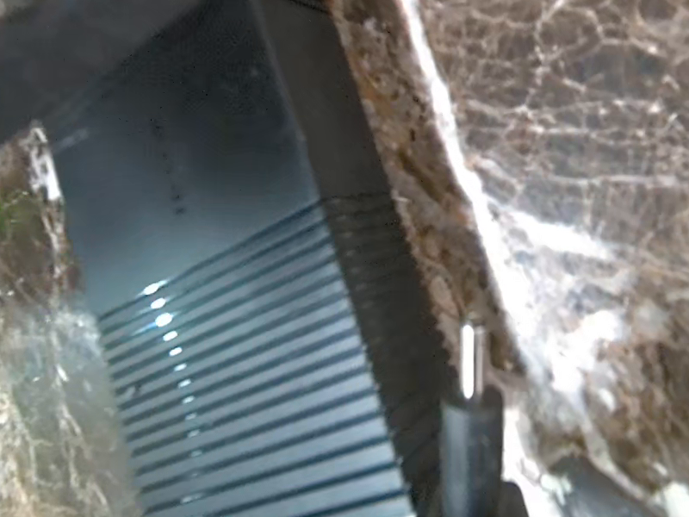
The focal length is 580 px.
the surface at (556, 496) or the surface at (121, 206) farther away ... the surface at (121, 206)
the surface at (481, 230) distance from viewpoint ... 11.3cm
camera range to the surface at (558, 263) ... 10.4cm
the surface at (370, 334) observed depth ... 10.1cm
the surface at (335, 256) depth ... 10.1cm
the surface at (316, 516) z distance from camera ... 10.8cm
distance from the surface at (556, 496) to the surface at (370, 334) ... 4.8cm
